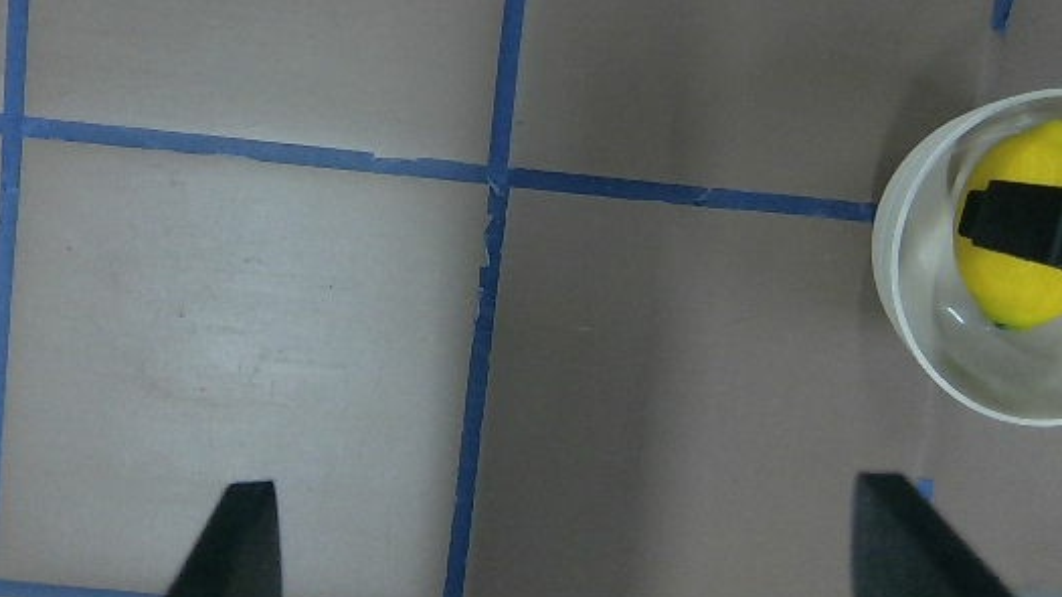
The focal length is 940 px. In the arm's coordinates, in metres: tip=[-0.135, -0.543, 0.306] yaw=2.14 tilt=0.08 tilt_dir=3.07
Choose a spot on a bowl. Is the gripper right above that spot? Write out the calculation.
Bowl: pixel (1058, 373)
Where the gripper would land: (488, 242)
Offset right in the image ≈ 0.269 m
Offset up in the image ≈ -0.065 m
Image right, in the arm's axes = (cos(yaw), sin(yaw)) = (cos(2.14), sin(2.14)) = (-0.539, 0.842)
Image up, in the arm's axes = (-sin(yaw), cos(yaw)) = (-0.842, -0.539)
Move = offset right × image right + offset up × image up = 0.269 × (-0.539, 0.842) + (-0.065) × (-0.842, -0.539) = (-0.090, 0.262) m
Target = tip + move = (-0.135, -0.543) + (-0.090, 0.262) = (-0.225, -0.281) m
Distance to move = √((-0.090)² + 0.262²) = 0.277 m
Lined up (within 0.02 m)? 0.277 ≥ 0.02, so no
